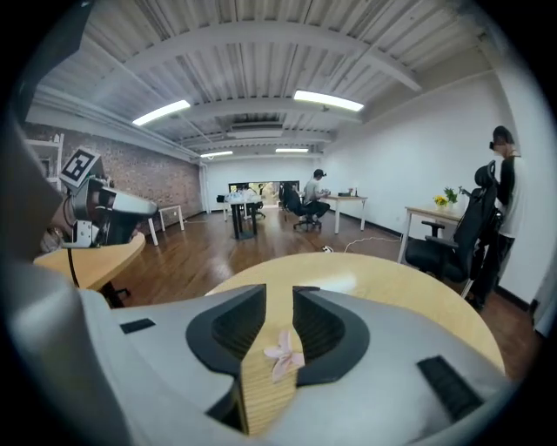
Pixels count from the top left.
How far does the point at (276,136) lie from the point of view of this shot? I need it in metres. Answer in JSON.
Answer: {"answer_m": 3.88}
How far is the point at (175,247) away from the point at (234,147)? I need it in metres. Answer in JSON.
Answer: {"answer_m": 4.61}
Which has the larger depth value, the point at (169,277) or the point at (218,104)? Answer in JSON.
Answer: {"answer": "point at (218,104)"}
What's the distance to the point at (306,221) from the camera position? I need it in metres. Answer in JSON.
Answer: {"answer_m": 3.13}
